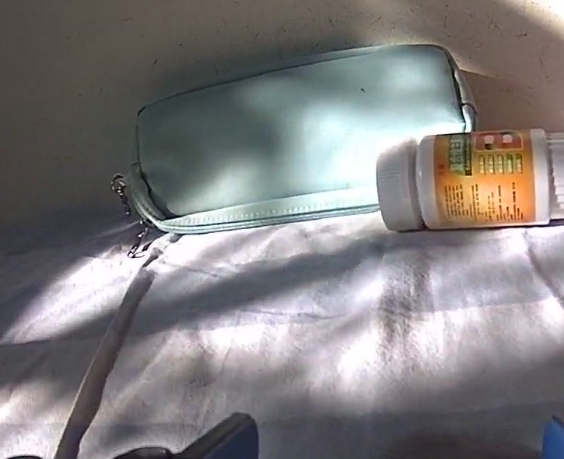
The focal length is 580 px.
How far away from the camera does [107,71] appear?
402mm

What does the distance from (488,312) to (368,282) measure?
0.059m

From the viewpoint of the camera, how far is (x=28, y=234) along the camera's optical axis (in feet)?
1.468

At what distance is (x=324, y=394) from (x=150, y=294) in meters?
0.137

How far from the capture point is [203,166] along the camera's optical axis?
0.368 meters

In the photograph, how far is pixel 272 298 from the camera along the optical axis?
0.274m

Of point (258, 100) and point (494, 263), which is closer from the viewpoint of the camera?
point (494, 263)

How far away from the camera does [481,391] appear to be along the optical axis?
0.611 ft

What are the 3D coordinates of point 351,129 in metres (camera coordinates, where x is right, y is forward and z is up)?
(0.041, 0.349, 0.061)

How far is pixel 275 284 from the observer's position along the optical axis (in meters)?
0.285

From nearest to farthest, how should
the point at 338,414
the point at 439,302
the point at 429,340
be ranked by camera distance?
1. the point at 338,414
2. the point at 429,340
3. the point at 439,302

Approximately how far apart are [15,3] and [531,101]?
384mm

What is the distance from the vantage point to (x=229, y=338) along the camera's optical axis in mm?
252

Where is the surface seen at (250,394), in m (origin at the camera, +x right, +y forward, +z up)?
(-0.013, 0.216, -0.062)

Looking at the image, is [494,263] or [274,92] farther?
[274,92]

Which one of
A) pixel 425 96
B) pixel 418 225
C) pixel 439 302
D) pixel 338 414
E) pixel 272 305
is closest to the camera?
pixel 338 414

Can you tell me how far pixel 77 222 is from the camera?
44.3 cm

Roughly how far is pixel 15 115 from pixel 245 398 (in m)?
0.334

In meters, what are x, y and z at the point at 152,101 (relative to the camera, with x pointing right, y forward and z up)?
(-0.095, 0.409, 0.092)

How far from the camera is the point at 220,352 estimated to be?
0.244 m

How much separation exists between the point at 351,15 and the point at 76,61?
0.659ft

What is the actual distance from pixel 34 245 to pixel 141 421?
10.08 inches

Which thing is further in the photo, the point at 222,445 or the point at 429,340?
the point at 429,340
